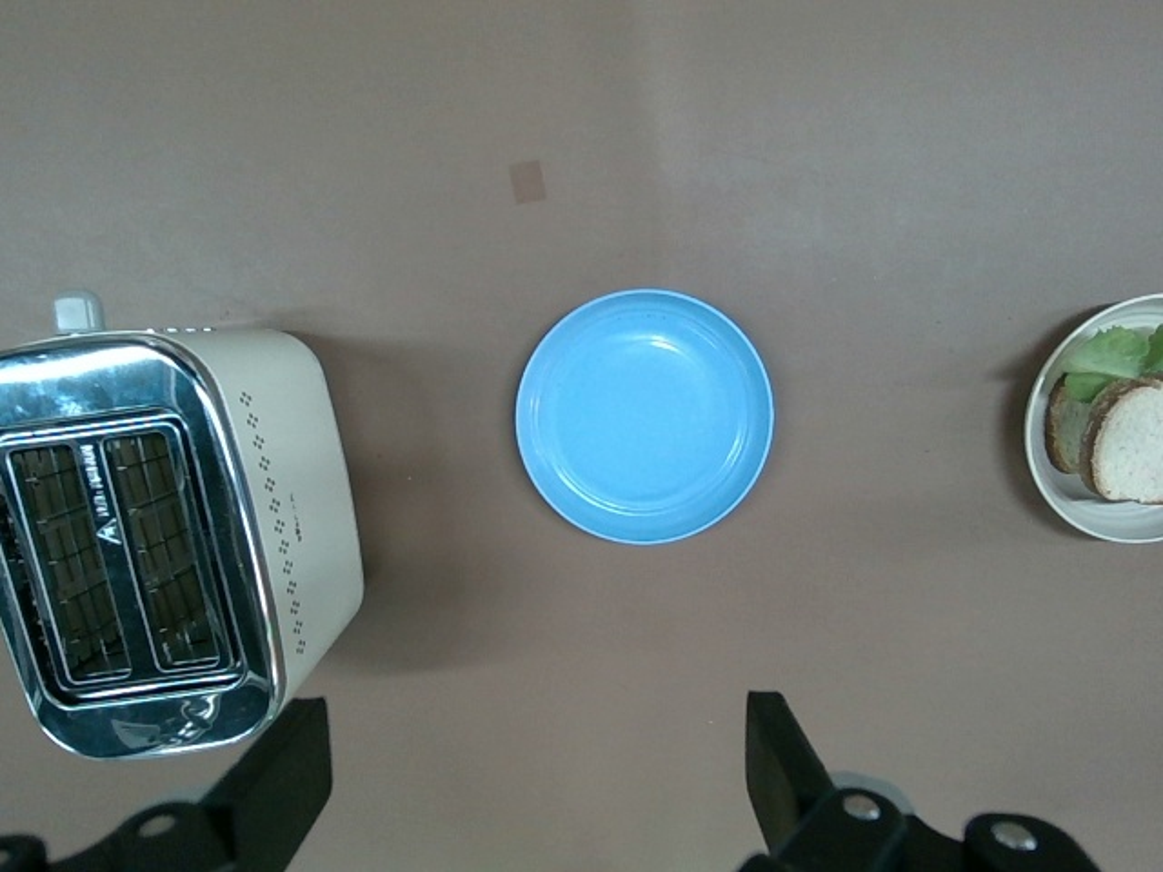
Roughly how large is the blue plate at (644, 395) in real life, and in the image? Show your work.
Real span ≈ 19.7 cm
Opposite edges: (529, 474), (758, 359)
Span in pixels = sqrt((758 - 529)^2 + (474 - 359)^2) = 256 px
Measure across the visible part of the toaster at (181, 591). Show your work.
Real span ≈ 24.8 cm
Opposite edges: (181, 329), (181, 751)
Span in pixels = 751 - 329 = 422 px
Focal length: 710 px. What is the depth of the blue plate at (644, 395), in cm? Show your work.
Depth = focal length * real span / span in pixels = 710 * 19.7 / 256 = 54.6 cm
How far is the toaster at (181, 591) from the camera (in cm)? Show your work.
Depth = focal length * real span / span in pixels = 710 * 24.8 / 422 = 41.7 cm
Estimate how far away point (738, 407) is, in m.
0.55
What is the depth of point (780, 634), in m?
0.60
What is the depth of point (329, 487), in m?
0.51
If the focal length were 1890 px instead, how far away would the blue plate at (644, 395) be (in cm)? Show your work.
Depth = focal length * real span / span in pixels = 1890 * 19.7 / 256 = 145.4 cm
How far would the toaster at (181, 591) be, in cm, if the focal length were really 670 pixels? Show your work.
Depth = focal length * real span / span in pixels = 670 * 24.8 / 422 = 39.4 cm
